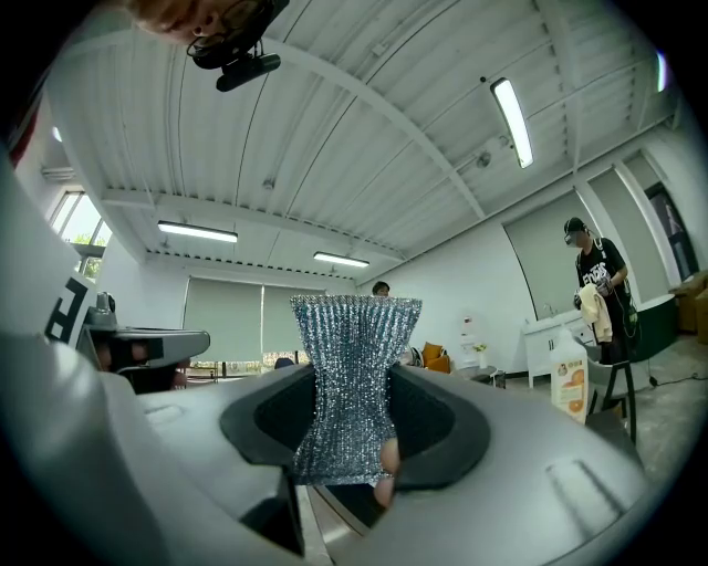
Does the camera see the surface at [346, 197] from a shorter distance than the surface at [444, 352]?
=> yes
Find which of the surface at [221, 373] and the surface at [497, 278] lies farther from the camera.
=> surface at [221, 373]
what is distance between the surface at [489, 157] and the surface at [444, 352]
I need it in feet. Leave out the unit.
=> 10.0
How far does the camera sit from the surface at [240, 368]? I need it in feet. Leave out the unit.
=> 9.6
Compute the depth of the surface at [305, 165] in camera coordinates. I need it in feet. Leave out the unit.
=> 5.0
